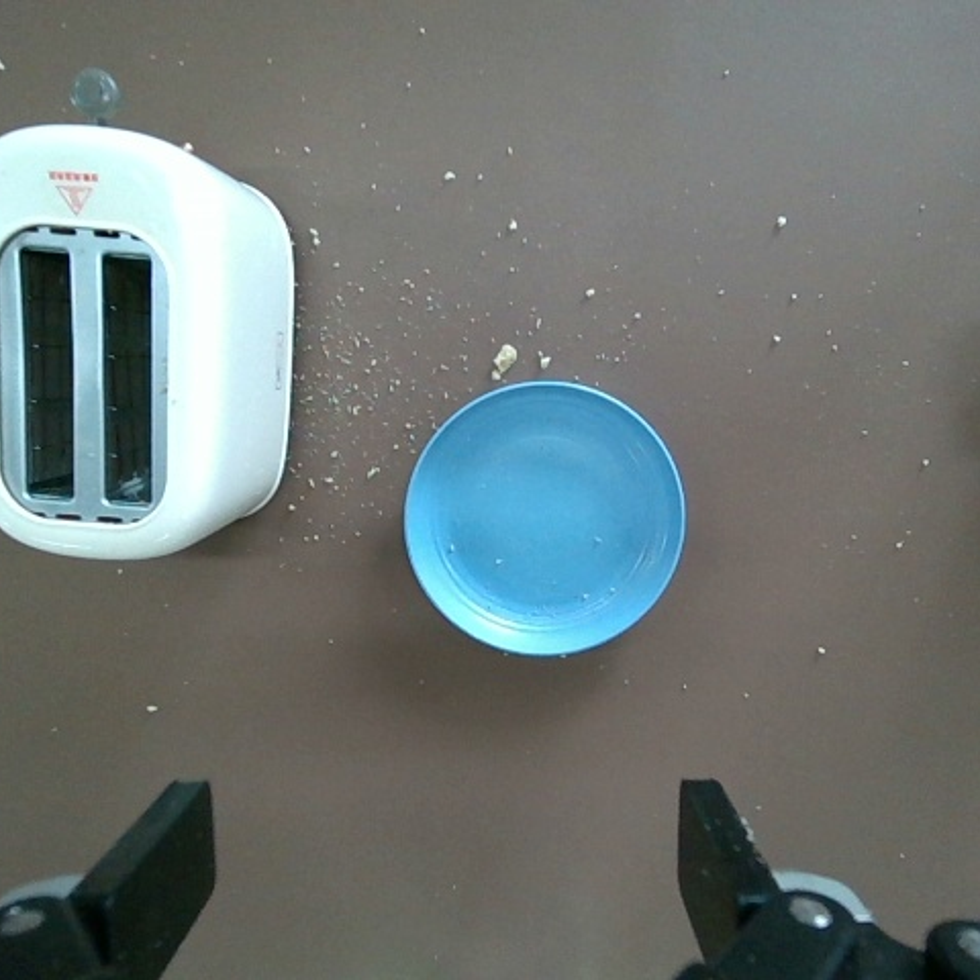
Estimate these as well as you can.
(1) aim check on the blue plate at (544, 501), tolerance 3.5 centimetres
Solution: no
